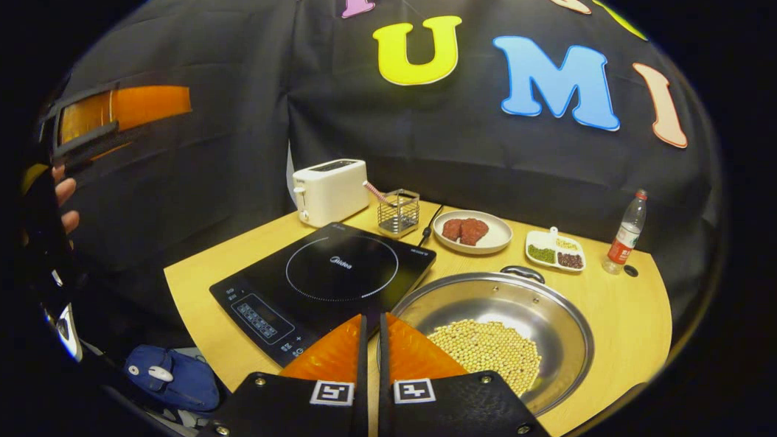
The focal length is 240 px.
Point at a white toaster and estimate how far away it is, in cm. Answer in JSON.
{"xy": [329, 190], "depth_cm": 61.9}
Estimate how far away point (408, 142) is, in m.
0.761
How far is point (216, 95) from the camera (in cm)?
88.6
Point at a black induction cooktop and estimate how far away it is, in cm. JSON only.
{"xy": [336, 277], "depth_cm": 37.4}
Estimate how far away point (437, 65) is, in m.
0.566
